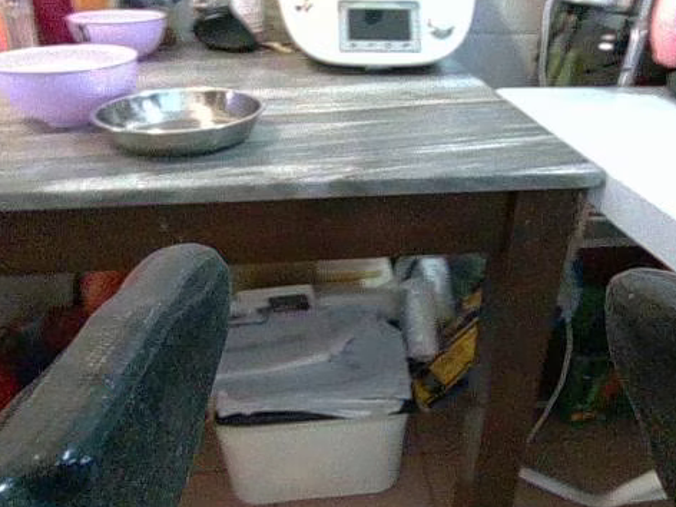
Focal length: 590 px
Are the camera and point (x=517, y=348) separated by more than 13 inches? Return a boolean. true
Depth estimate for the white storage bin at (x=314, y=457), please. ~39.3 inches
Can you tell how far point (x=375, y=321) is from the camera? ~41.1 inches
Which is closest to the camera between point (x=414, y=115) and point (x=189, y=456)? point (x=189, y=456)
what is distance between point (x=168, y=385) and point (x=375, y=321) ~38.5 inches
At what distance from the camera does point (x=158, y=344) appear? ~2.9 inches
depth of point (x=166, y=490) ~3.1 inches
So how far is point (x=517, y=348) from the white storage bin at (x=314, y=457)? ~19.7 inches
